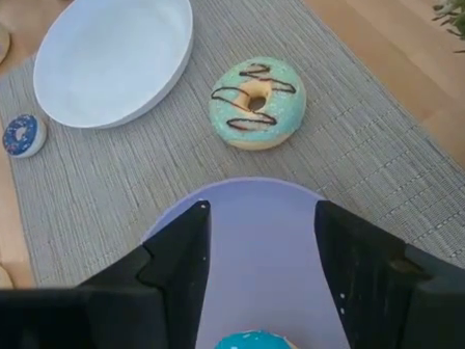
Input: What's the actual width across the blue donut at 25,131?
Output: 5.0cm
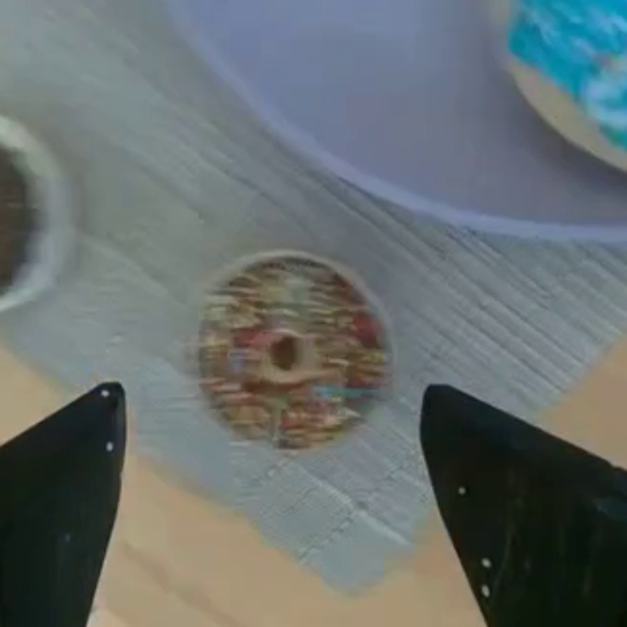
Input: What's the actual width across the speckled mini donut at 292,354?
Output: 4.7cm
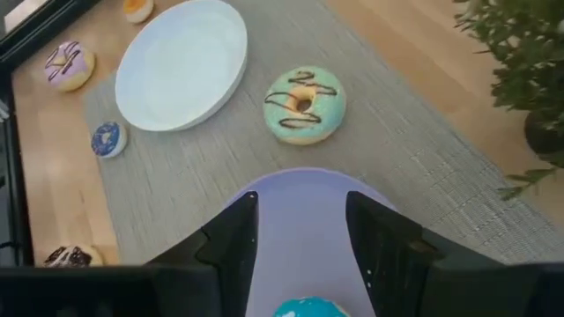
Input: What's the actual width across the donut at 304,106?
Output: 8.2cm
